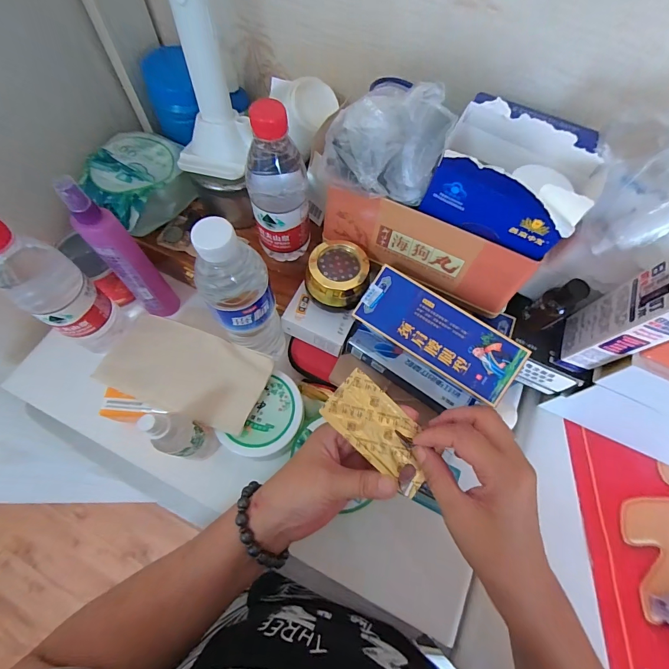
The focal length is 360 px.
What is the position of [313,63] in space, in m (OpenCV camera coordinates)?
(-0.023, -0.297, 0.390)

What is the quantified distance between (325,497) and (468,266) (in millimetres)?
238

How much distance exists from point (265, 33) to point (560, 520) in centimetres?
62.7

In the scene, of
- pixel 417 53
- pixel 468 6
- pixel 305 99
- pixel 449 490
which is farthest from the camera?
pixel 305 99

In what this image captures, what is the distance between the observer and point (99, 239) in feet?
1.101

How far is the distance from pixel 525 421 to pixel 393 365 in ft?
0.688

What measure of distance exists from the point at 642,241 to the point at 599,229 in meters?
0.034

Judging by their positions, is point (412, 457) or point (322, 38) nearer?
point (412, 457)

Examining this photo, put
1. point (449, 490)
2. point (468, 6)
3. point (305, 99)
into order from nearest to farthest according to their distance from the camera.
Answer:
point (449, 490) → point (468, 6) → point (305, 99)

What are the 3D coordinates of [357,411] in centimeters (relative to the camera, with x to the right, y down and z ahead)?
(1.9, 6.3, 29.1)

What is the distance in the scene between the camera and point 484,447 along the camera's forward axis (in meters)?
0.250

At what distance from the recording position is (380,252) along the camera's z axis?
1.206 ft

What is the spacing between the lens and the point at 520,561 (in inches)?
8.93

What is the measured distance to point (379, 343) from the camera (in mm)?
368

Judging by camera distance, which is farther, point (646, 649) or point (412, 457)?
point (646, 649)

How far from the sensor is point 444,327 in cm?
32.7

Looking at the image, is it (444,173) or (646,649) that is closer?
(444,173)

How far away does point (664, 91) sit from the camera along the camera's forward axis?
0.919 ft

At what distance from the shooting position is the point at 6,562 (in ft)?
3.843

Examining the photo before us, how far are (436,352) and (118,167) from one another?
407 millimetres

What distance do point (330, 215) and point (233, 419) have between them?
227 mm

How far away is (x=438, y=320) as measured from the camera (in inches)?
12.95

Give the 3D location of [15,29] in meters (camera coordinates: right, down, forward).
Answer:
(-0.341, -0.327, 0.381)
